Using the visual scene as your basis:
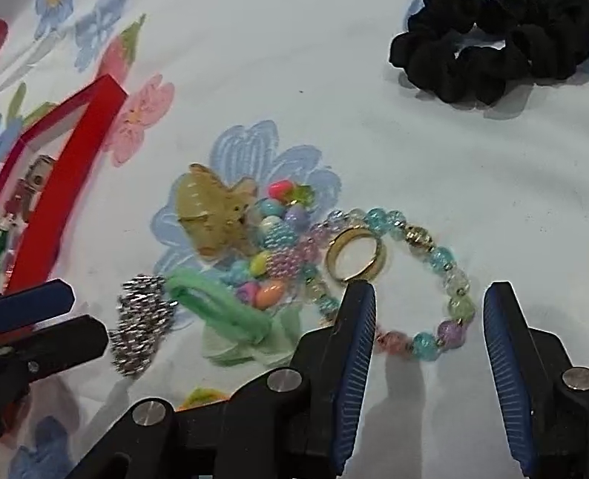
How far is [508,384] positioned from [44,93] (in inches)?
24.16

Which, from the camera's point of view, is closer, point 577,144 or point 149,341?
point 577,144

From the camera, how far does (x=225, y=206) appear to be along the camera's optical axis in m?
0.19

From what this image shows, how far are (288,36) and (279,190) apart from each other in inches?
4.64

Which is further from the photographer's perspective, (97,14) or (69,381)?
(97,14)

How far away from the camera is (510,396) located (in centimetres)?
8.1

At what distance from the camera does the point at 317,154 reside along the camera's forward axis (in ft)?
0.66

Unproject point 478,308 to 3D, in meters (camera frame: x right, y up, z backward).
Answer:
(0.055, -0.022, -0.132)

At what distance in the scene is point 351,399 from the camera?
0.295 ft

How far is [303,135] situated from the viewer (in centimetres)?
21.1

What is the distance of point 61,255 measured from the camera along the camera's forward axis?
0.30m

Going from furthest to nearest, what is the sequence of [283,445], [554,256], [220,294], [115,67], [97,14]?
[97,14] → [115,67] → [220,294] → [554,256] → [283,445]

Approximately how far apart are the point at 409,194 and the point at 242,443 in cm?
11.8

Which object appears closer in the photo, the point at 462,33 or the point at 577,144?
the point at 577,144

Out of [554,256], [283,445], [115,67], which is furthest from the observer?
[115,67]

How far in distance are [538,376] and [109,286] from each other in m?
0.23

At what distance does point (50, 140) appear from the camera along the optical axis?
1.415 feet

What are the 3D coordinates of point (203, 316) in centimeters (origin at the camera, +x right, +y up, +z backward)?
(-3.6, -3.0, -17.5)

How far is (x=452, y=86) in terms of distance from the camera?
0.17 metres

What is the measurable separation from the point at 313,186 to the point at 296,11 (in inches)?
5.59

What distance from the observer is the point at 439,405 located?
12.4 centimetres

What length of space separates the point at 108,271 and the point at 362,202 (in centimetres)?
16.0

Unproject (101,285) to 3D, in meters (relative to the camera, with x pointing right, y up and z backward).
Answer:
(-0.114, -0.029, -0.250)
